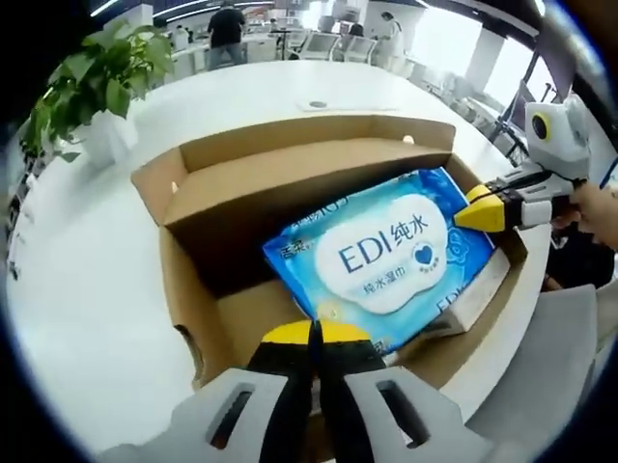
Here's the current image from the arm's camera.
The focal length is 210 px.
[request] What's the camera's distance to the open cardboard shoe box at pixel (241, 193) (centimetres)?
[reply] Its depth is about 12 cm.
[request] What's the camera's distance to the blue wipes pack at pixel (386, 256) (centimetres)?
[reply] Its depth is about 14 cm.
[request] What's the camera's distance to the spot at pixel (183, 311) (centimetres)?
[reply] Its depth is about 8 cm.
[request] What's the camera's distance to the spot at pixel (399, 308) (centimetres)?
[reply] Its depth is about 13 cm.
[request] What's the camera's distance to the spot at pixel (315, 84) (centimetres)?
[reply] Its depth is about 49 cm.
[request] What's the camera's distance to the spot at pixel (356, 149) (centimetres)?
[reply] Its depth is about 21 cm.
